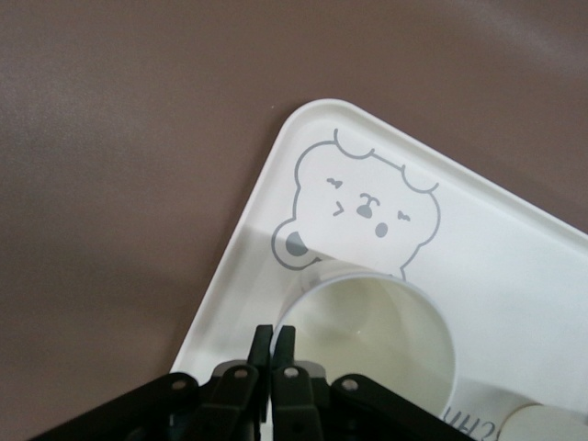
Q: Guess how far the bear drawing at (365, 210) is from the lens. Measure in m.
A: roughly 0.225 metres
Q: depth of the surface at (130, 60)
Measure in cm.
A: roughly 19.7 centimetres
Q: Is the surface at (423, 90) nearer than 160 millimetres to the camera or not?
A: no
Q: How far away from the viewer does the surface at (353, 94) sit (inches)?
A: roughly 8.7 inches
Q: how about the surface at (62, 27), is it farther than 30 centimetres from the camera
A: no
